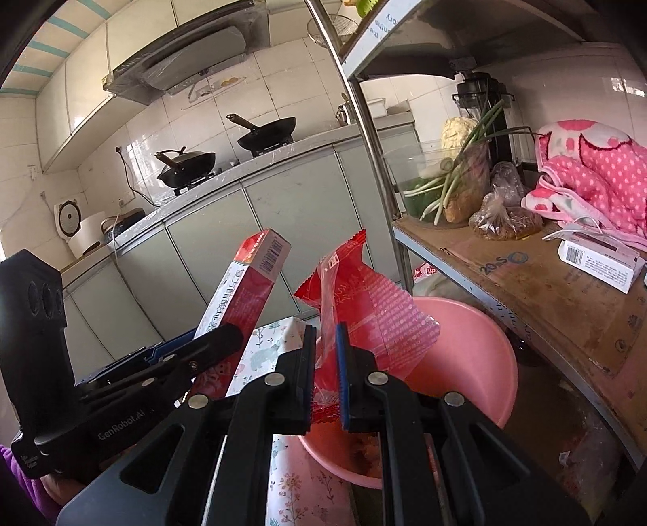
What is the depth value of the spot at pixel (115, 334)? I'd say 0.78 m.
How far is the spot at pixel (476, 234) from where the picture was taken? 0.35 m or so.
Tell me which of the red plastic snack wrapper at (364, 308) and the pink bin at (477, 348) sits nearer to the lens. The red plastic snack wrapper, I think.
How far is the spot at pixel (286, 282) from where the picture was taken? It's roughly 1.10 m from the lens.
